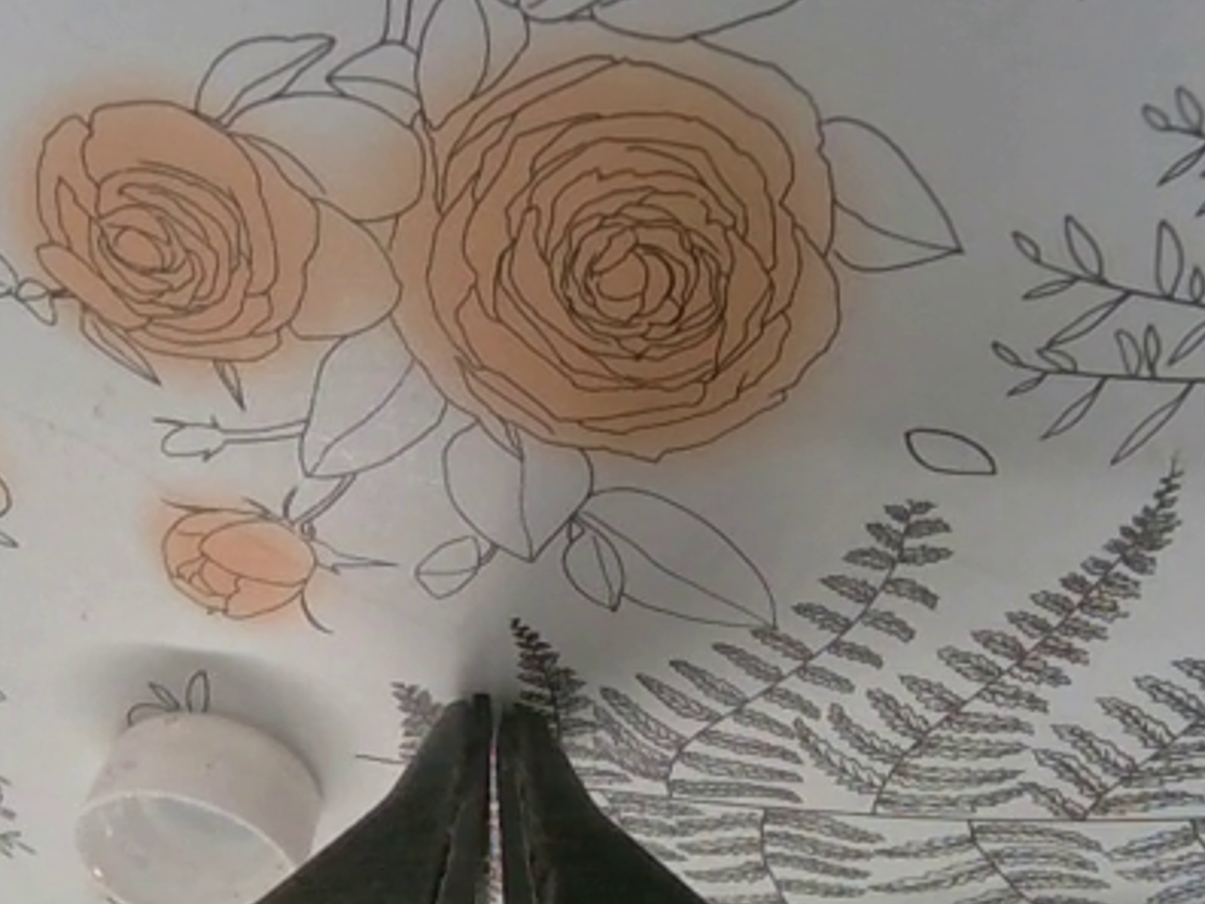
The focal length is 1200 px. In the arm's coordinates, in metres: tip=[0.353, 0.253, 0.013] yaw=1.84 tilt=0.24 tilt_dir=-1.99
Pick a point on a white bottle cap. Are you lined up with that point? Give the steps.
White bottle cap: pixel (202, 811)
Spot straight below the gripper: (494, 727)
Offset right in the image ≈ -0.041 m
Offset up in the image ≈ -0.021 m
Image right, in the arm's axes = (cos(yaw), sin(yaw)) = (cos(1.84), sin(1.84)) = (-0.266, 0.964)
Image up, in the arm's axes = (-sin(yaw), cos(yaw)) = (-0.964, -0.266)
Move = offset right × image right + offset up × image up = -0.041 × (-0.266, 0.964) + (-0.021) × (-0.964, -0.266) = (0.031, -0.034) m
New position = tip + move = (0.353, 0.253) + (0.031, -0.034) = (0.384, 0.219) m
Distance to move = √(0.031² + (-0.034)²) = 0.046 m
Lined up (within 0.02 m)? 0.046 ≥ 0.02, so no
